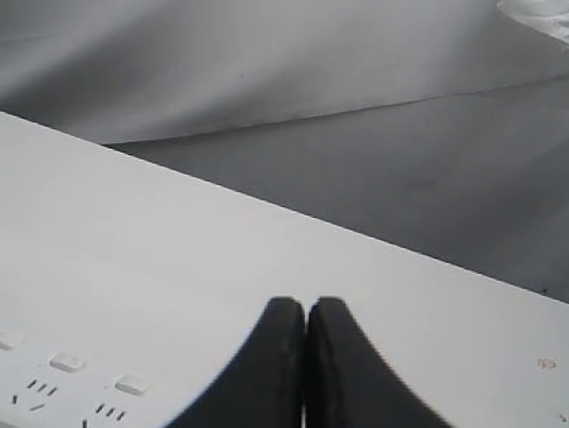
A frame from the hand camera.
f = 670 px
Prompt: Along the viewing direction, how far away is the spot at (444, 368) in millimetres? Use a full sentence.
Response: From where the picture was taken, the spot at (444, 368) is about 524 millimetres away.

Prompt: Give the depth of the spot at (30, 394) relative to the camera. Measure in millimetres. Use a full sentence.
Response: From the viewpoint of this photo, the spot at (30, 394) is 375 millimetres away.

Prompt: How far is the spot at (263, 181) from me, looking through this camera in millimetres? Use a full sentence.
Response: The z-distance from the camera to the spot at (263, 181) is 1081 millimetres.

Prompt: Compute the norm of the vector from the spot at (177, 237) to the spot at (180, 183). Measure in millimetres. Use a full sentence.
Response: Between the spot at (177, 237) and the spot at (180, 183), the distance is 132 millimetres.

Prompt: What is the distance between the spot at (162, 17) and the spot at (396, 300), measured point to point in millimetres? Use a full sentence.
Response: The 3D distance between the spot at (162, 17) and the spot at (396, 300) comes to 642 millimetres.

Prompt: Could you check which is nearer to the camera, the spot at (177, 237) or the spot at (162, 17)? Use a full sentence.
Response: Looking at the spot at (177, 237) and the spot at (162, 17), the camera sits closer to the spot at (177, 237).

